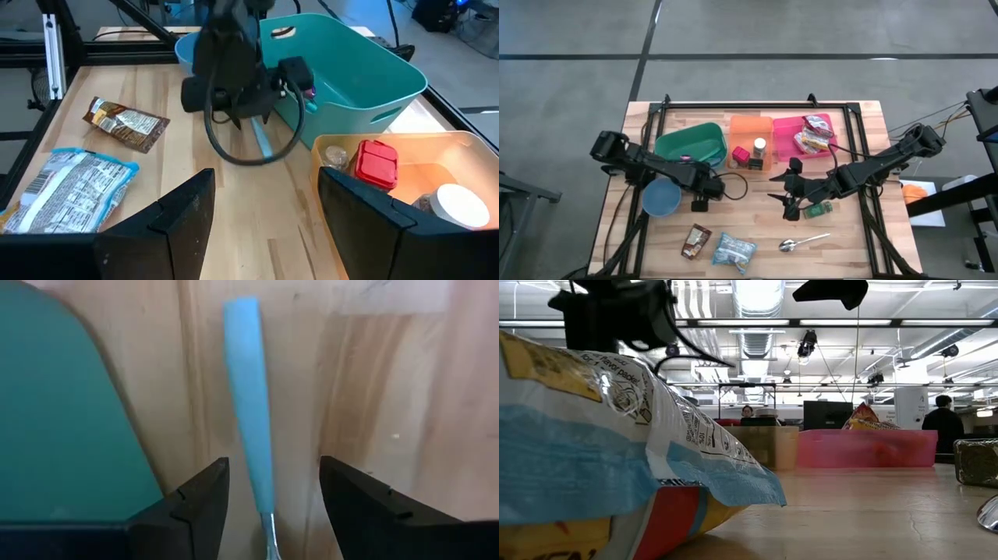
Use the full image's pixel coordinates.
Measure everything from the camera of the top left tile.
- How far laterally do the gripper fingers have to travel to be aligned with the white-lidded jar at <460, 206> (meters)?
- Maybe 0.190 metres to the right.
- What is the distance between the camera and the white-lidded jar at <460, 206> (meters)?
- It's about 0.238 metres away.
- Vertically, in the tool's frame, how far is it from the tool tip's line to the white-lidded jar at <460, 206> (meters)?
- Looks like 0.089 metres down.
